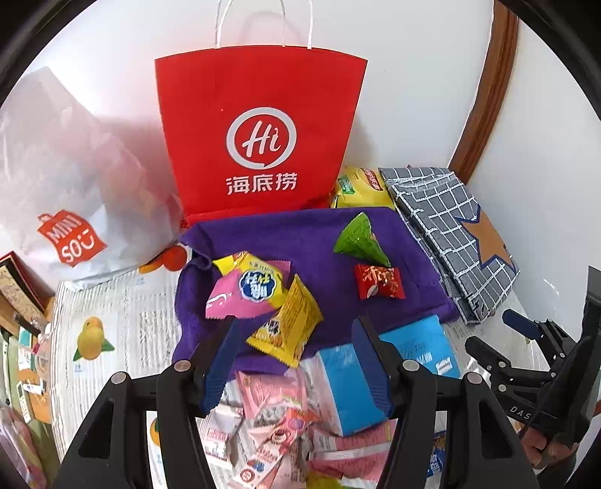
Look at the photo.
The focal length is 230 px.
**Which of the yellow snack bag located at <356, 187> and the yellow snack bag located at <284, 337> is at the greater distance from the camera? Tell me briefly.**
The yellow snack bag located at <356, 187>.

